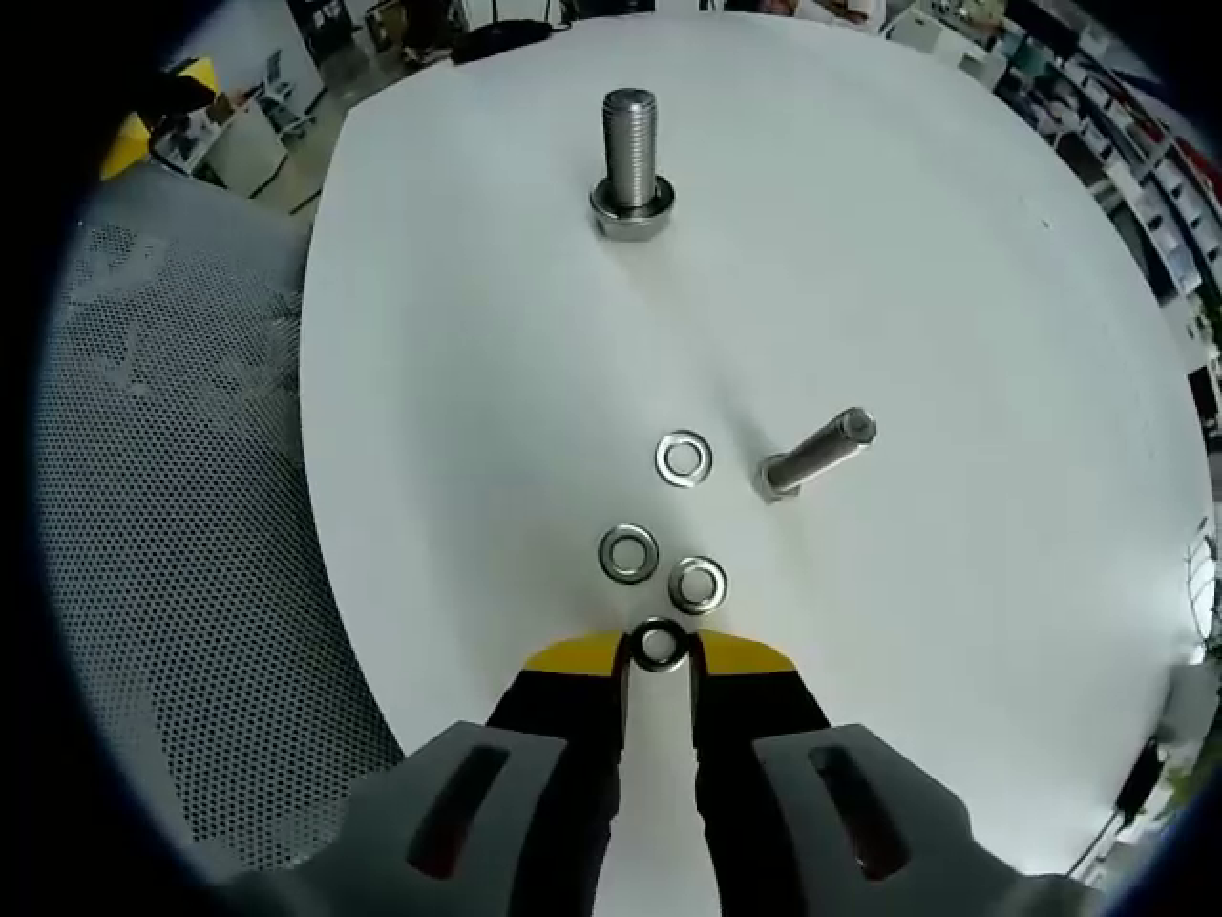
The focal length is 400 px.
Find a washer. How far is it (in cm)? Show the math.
Position in the image: (680, 478)
Opposite edges: (655, 459), (711, 459)
Size in pixels = 711 - 655 = 56 px
Real size ≈ 2.0 cm
Depth = focal length · real size / size in pixels = 400 · 2.0 / 56 = 14.3 cm
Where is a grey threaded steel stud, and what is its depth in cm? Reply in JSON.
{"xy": [634, 199], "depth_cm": 14.2}
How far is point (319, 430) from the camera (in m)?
0.15
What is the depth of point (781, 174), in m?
0.18
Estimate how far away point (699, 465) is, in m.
0.14
